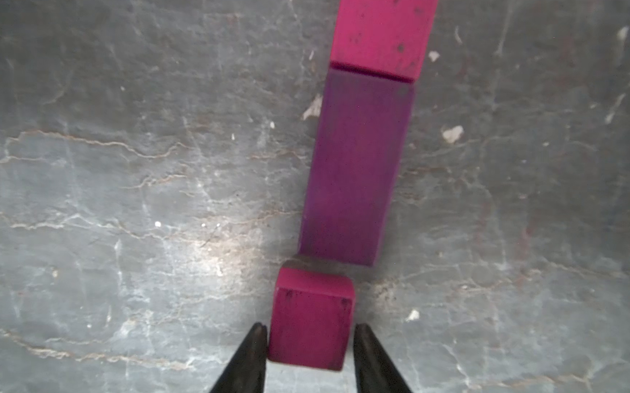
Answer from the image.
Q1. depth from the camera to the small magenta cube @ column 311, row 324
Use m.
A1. ~0.088 m

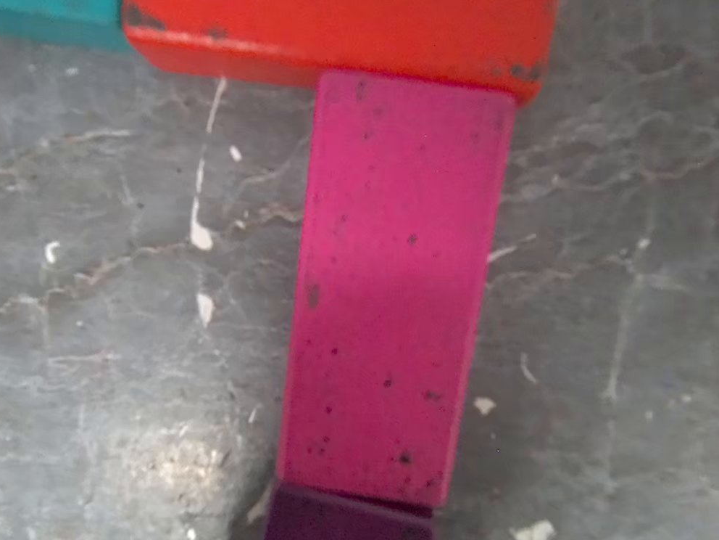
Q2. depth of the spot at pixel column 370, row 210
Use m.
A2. ~0.073 m

